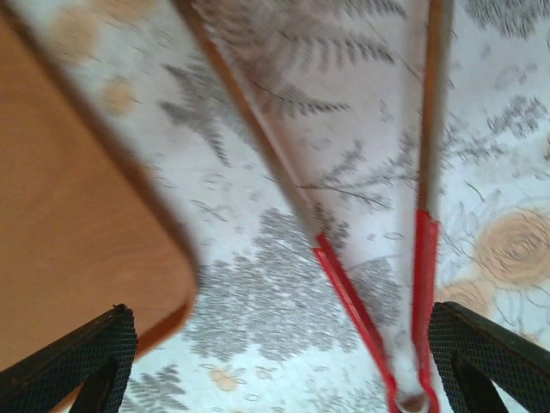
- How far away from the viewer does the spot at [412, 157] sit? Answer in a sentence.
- The camera is 161 mm from the spot at [412, 157].
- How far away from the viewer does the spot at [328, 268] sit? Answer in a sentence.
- The camera is 172 mm from the spot at [328, 268].
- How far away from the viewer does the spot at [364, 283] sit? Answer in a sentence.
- The camera is 177 mm from the spot at [364, 283].
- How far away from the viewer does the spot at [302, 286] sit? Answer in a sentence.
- The camera is 183 mm from the spot at [302, 286].
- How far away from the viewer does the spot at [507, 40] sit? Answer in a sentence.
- The camera is 145 mm from the spot at [507, 40].
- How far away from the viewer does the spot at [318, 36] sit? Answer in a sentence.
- The camera is 157 mm from the spot at [318, 36].
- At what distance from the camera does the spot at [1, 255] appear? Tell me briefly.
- About 207 mm.
